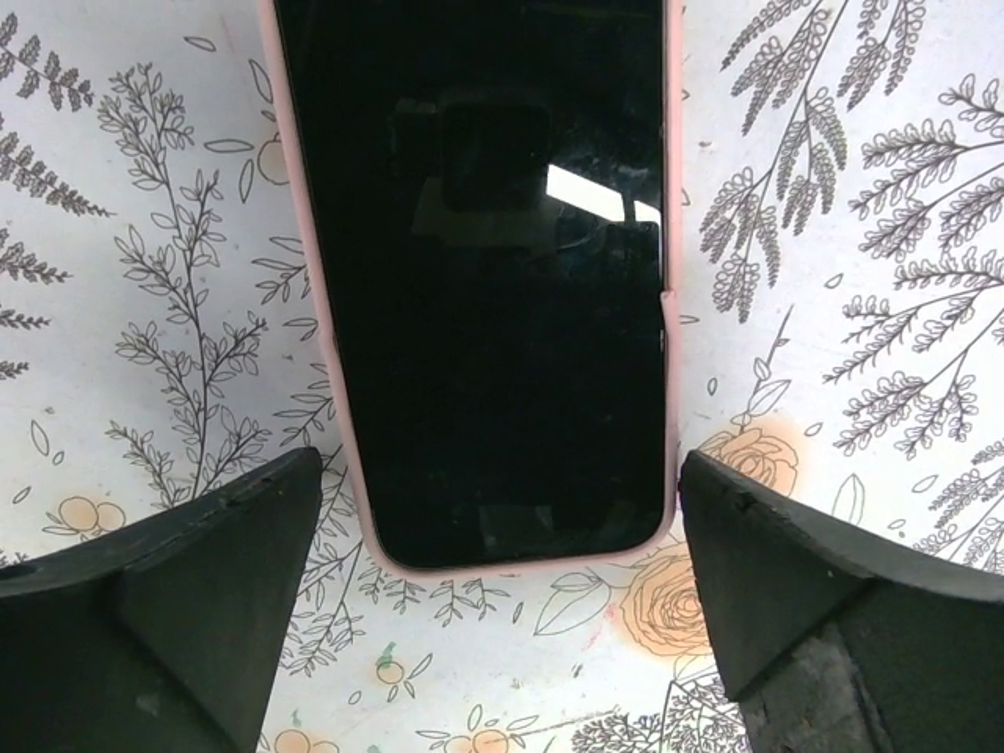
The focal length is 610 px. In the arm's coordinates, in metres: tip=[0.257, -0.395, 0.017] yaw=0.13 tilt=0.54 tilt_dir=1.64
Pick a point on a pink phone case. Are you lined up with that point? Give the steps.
Pink phone case: pixel (670, 482)
Where the gripper would land: (496, 461)
Error right in the picture ≈ 0.040 m
Error up in the picture ≈ -0.001 m
Picture right, in the arm's axes = (cos(yaw), sin(yaw)) = (cos(0.13), sin(0.13)) = (0.992, 0.130)
Picture up, in the arm's axes = (-sin(yaw), cos(yaw)) = (-0.130, 0.992)
Move = error right × picture right + error up × picture up = 0.040 × (0.992, 0.130) + (-0.001) × (-0.130, 0.992) = (0.040, 0.004) m
New position = tip + move = (0.257, -0.395) + (0.040, 0.004) = (0.297, -0.391) m
Distance to move = √(0.040² + 0.004²) = 0.040 m
Lined up (within 0.02 m)? 0.040 ≥ 0.02, so no
